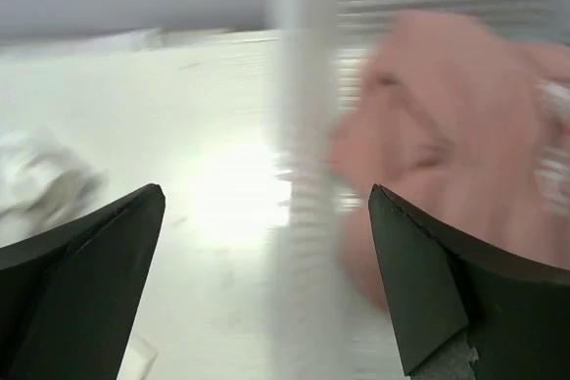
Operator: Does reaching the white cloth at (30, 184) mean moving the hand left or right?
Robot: left
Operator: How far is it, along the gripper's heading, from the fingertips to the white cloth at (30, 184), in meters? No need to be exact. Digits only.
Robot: 0.14
